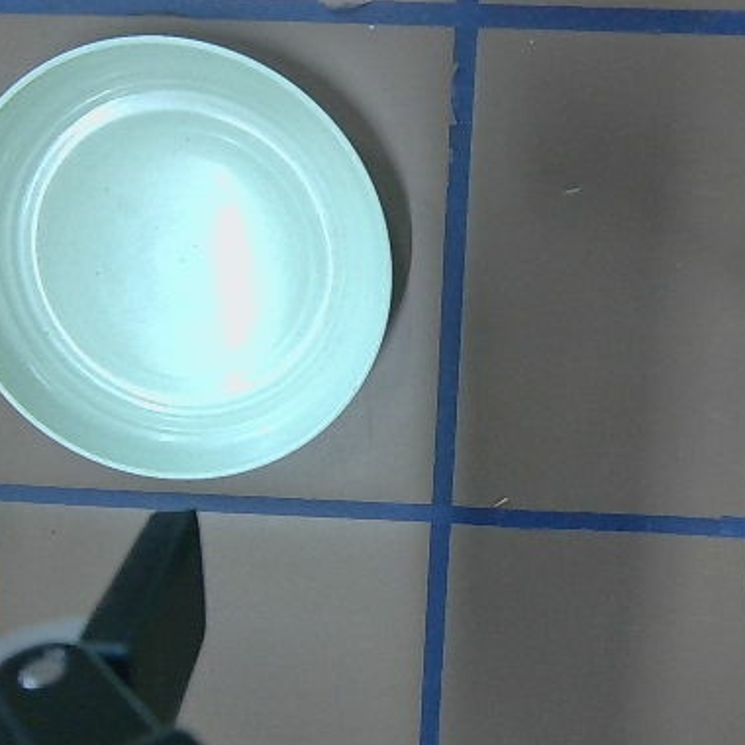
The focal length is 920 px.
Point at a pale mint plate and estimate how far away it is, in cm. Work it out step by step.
Pixel: (169, 240)
Opposite edges: (168, 38), (168, 477)
Size in pixels = 477 - 38 = 439 px
Actual size: about 19.5 cm
Distance from the camera = focal length * actual size / size in pixels = 920 * 19.5 / 439 = 40.9 cm
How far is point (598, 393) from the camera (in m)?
0.43
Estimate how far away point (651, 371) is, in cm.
42.7
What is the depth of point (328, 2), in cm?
38.9
